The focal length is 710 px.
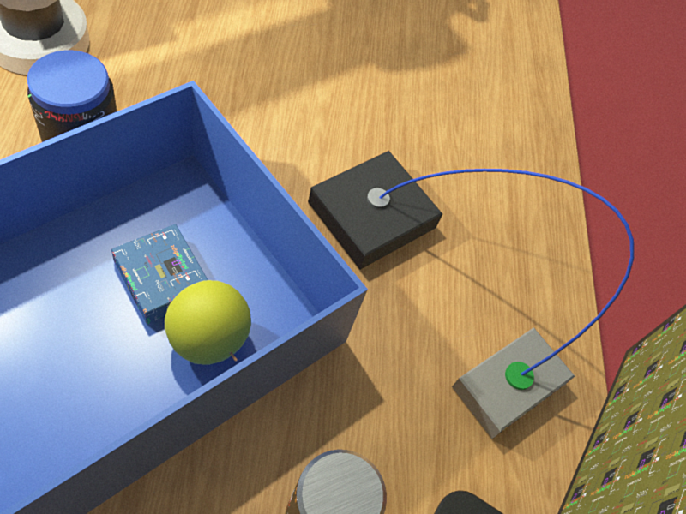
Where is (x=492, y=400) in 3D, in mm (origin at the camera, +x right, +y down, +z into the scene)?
(152, 146, 722)

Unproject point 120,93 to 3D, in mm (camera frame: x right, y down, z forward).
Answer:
(-277, -203, 883)

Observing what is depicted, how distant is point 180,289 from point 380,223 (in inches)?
9.22

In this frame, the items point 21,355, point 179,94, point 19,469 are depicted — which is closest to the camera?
point 19,469

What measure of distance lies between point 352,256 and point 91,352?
296 mm

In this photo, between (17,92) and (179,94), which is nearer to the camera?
(179,94)

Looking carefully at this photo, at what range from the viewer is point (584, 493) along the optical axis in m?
0.582

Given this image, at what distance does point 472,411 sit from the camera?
0.739 m

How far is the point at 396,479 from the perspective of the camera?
0.694 metres

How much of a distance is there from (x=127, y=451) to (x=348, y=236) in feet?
1.105

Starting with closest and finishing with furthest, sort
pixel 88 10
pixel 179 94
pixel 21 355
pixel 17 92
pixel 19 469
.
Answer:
pixel 19 469 < pixel 21 355 < pixel 179 94 < pixel 17 92 < pixel 88 10

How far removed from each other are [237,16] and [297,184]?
0.294 meters

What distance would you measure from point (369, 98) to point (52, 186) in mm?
423

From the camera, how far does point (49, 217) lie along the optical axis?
0.766 meters

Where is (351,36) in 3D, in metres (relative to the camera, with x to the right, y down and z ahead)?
(0.012, -0.313, 1.004)

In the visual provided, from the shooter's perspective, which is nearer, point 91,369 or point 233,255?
point 91,369

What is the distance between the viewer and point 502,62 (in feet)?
3.374

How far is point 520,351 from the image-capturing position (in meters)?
0.756

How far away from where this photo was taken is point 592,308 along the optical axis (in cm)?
83.5

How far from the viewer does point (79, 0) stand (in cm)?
95.3

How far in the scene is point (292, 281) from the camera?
78.4 centimetres

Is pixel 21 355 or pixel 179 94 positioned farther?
pixel 179 94

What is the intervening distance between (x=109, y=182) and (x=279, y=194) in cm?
21.6
